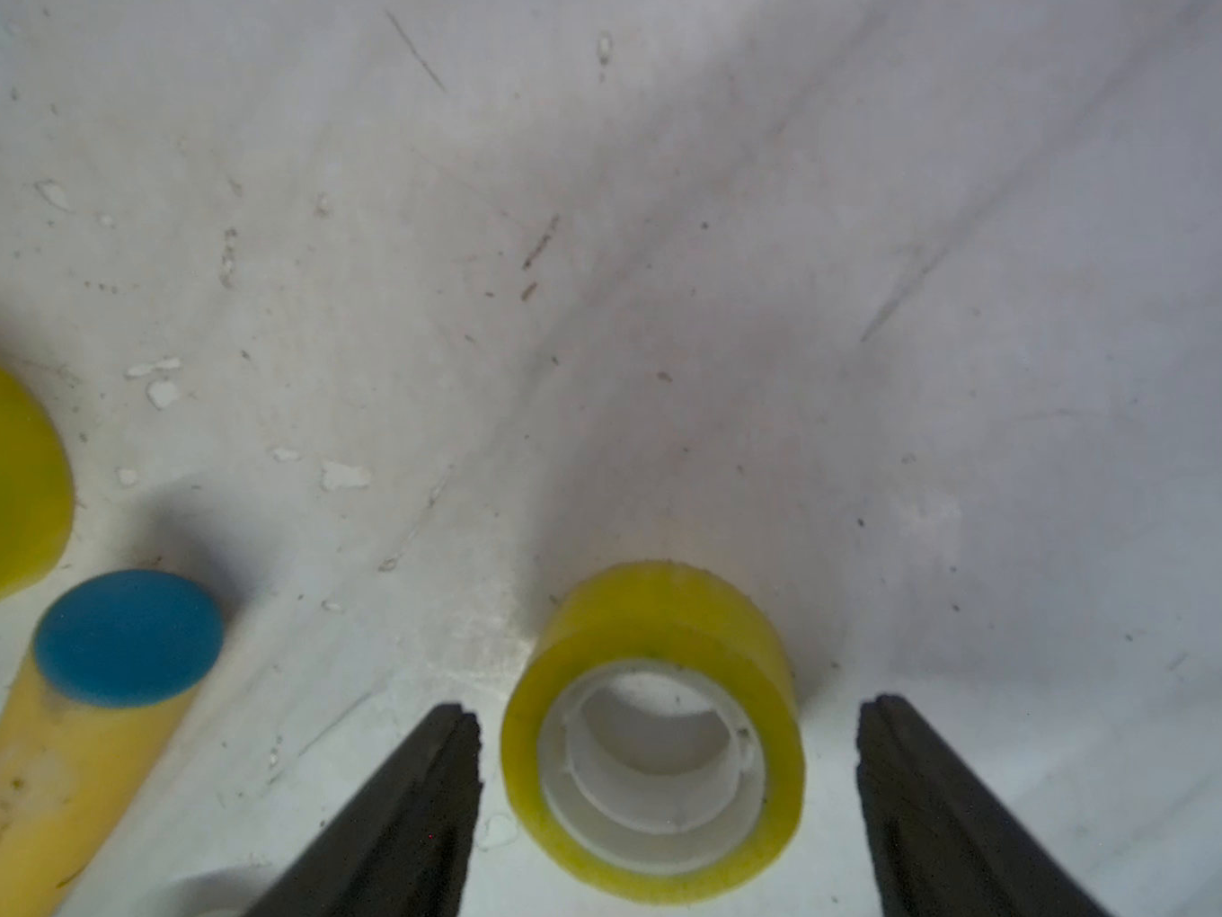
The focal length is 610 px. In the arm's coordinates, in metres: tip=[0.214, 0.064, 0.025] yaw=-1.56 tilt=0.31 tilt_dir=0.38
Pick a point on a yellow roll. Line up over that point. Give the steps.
Yellow roll: pixel (651, 753)
Where the gripper would land: (676, 669)
Offset right in the picture ≈ -0.004 m
Offset up in the picture ≈ -0.015 m
Picture right, in the arm's axes = (cos(yaw), sin(yaw)) = (cos(-1.56), sin(-1.56)) = (0.011, -1.000)
Picture up, in the arm's axes = (-sin(yaw), cos(yaw)) = (1.000, 0.011)
Move = offset right · picture right + offset up · picture up = -0.004 · (0.011, -1.000) + (-0.015) · (1.000, 0.011) = (-0.015, 0.004) m
New position = tip + move = (0.214, 0.064) + (-0.015, 0.004) = (0.199, 0.068) m
Length of the move = √((-0.015)² + 0.004²) = 0.016 m
Lined up already (within 0.02 m)? 0.016 < 0.02, so yes
